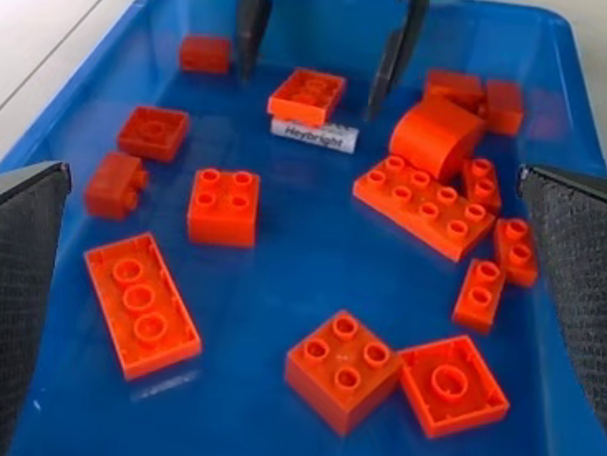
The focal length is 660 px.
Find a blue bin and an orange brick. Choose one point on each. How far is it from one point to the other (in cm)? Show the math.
Blue bin: pixel (208, 443), depth ≈ 22.2 cm
Orange brick: pixel (340, 368), depth ≈ 22.5 cm
Gap across the image ≈ 5.2 cm
Depth gap = 22.5 − 22.2 = 0.3 cm
Total distance = √(gap across the image² + depth gap²) = √(5.2² + 0.3²) = 5.2 cm
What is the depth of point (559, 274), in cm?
9.1
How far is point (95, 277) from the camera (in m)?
0.261
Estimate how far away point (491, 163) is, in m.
0.335
